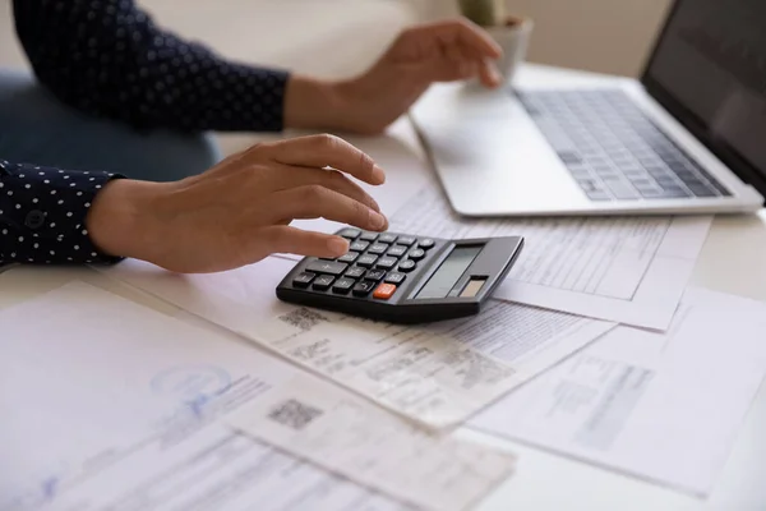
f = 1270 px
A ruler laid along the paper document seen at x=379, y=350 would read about 26.0 cm.
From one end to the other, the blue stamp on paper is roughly 3.9 cm.
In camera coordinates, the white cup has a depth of 103.3 cm.
